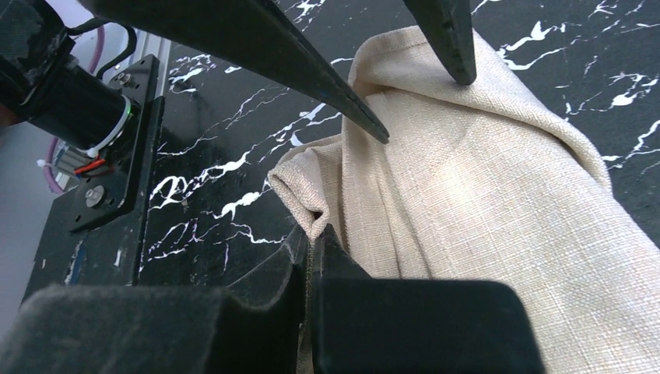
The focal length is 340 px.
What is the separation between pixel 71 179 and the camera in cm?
32.5

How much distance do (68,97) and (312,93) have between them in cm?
25.6

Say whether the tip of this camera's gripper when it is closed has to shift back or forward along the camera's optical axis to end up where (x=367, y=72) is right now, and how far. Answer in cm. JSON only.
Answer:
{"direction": "forward", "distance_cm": 2.3}

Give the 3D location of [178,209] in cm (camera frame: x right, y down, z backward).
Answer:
(-10.7, 1.3, -23.6)

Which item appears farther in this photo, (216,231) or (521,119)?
(216,231)

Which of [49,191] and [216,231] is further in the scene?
[49,191]

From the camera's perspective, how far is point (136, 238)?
24.4 centimetres

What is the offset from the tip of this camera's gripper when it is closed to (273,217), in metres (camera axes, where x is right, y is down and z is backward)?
(-0.025, -0.002, -0.047)

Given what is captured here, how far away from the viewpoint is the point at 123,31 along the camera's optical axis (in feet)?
1.480

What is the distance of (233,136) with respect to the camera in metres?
0.246

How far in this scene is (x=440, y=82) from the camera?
15.0cm

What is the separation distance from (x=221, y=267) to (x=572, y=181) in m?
0.175

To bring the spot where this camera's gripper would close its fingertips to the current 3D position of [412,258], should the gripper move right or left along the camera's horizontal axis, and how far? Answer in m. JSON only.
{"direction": "right", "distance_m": 0.042}

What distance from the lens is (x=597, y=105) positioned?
14.6cm

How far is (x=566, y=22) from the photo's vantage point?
0.560 ft

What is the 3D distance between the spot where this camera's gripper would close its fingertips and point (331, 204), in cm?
1.4

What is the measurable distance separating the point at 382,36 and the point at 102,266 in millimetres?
249

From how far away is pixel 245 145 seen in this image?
0.235 meters

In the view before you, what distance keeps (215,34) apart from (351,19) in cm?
19.6

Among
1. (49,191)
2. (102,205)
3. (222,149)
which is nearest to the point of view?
(222,149)

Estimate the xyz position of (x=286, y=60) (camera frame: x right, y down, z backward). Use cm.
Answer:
(-1.3, -3.7, -9.7)

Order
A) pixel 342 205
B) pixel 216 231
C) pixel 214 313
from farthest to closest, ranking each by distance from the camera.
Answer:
pixel 216 231 > pixel 342 205 > pixel 214 313

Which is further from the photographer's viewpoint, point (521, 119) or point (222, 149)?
point (222, 149)

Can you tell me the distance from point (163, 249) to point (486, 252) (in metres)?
0.197

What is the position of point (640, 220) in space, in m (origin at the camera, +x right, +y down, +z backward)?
(0.113, 0.011, -0.122)

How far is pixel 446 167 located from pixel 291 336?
0.341ft

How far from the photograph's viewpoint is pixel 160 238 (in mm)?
230
